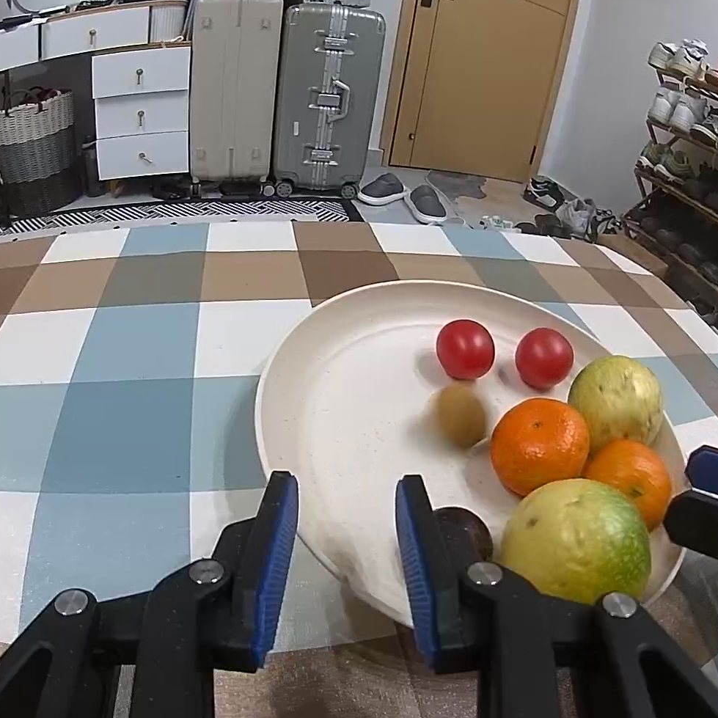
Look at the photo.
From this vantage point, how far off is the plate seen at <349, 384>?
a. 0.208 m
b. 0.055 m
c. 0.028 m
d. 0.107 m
a
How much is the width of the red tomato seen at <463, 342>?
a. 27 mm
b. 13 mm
a
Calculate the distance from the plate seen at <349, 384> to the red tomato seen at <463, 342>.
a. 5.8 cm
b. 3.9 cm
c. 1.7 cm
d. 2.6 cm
a
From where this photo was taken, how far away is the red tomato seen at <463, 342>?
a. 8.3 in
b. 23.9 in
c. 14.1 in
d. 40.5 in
a
